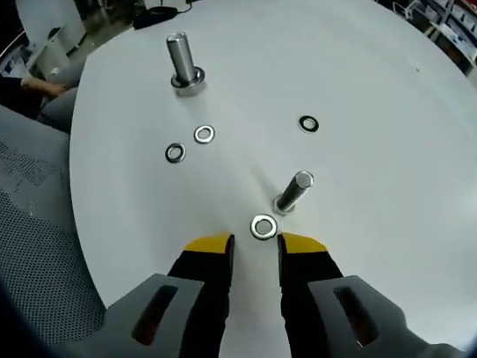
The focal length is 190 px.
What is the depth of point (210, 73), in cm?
20.1
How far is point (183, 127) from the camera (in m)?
0.165
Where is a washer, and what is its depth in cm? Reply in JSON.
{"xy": [263, 217], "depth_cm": 12.9}
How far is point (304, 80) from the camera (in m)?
0.195
